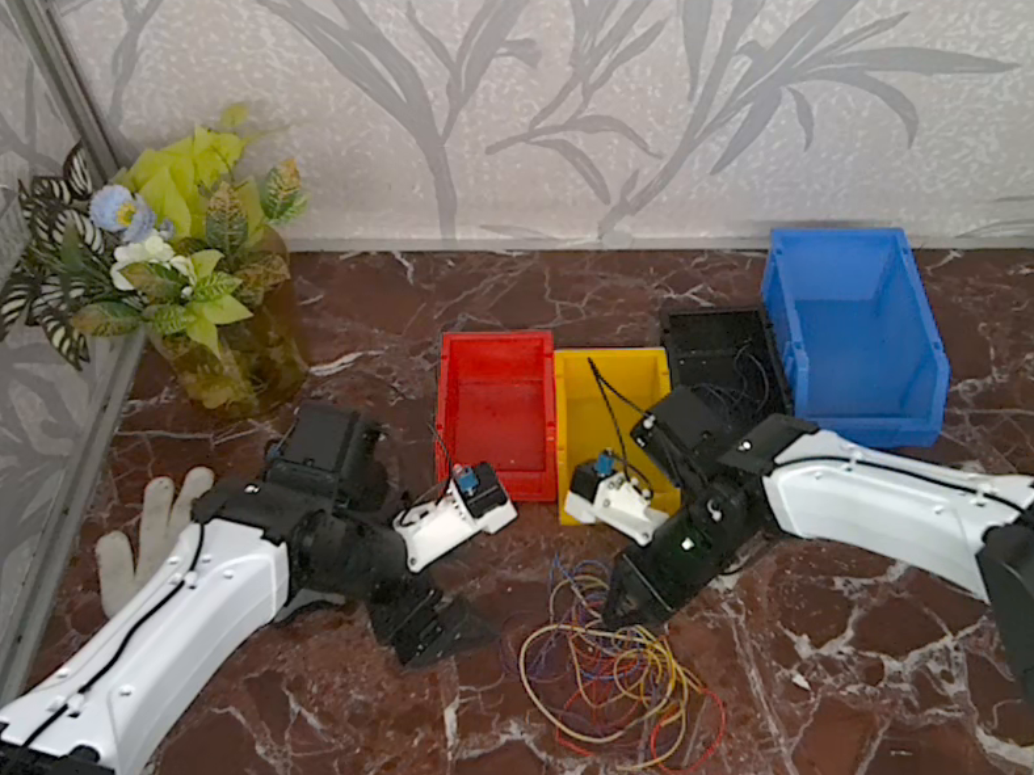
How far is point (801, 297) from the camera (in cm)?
102.8
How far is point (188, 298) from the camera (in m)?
0.91
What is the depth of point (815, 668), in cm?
88.9
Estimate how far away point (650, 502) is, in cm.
83.0
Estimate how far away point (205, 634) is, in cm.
52.3
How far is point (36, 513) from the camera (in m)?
1.02
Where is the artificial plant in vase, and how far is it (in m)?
(176, 247), 0.913 m
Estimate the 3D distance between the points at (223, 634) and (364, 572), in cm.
17.4
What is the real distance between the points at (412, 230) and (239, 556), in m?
0.74
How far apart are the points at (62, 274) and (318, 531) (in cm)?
44.0
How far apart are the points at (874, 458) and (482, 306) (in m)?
0.64
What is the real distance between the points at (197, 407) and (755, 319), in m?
0.63
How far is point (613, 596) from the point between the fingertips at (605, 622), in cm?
3.6
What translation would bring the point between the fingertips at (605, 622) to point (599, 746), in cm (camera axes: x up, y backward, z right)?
-9.9, 3.0, -0.7
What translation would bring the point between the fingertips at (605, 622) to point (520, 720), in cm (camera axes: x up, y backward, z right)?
-8.4, 1.0, -7.6
